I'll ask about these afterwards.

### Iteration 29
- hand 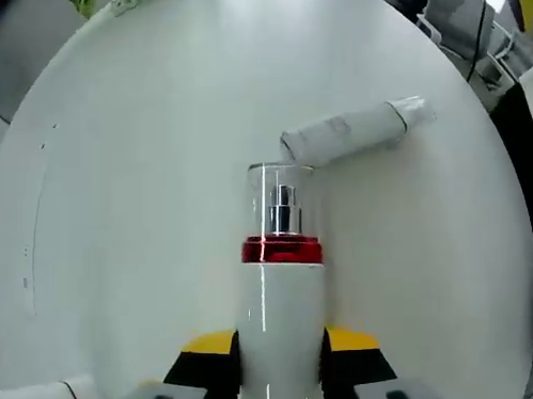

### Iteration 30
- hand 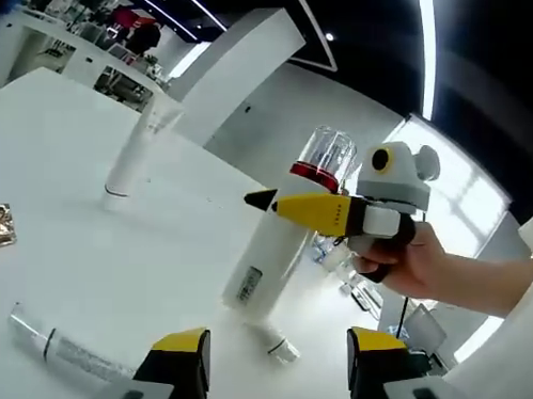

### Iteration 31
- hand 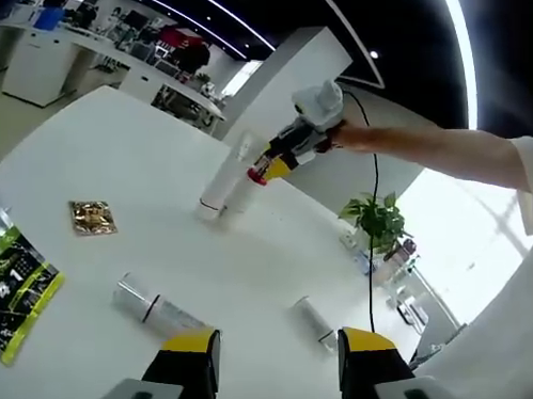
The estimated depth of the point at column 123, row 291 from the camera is 17.4cm.
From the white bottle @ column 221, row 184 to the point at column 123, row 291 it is 25.1cm.
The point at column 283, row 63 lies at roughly 246.1cm from the camera.
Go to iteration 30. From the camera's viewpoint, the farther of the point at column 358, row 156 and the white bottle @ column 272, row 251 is the point at column 358, row 156.
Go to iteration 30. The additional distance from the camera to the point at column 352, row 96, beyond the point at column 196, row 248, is 242.0cm.
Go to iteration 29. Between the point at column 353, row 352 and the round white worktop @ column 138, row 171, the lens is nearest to the point at column 353, row 352.
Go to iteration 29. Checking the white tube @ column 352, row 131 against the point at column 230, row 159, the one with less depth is the white tube @ column 352, row 131.
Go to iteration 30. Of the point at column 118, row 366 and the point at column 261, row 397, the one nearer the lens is the point at column 118, row 366.
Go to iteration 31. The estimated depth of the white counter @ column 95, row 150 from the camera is 33.9cm.
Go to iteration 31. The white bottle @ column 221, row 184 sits 38.9cm from the camera.
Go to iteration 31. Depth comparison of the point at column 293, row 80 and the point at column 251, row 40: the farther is the point at column 251, row 40.
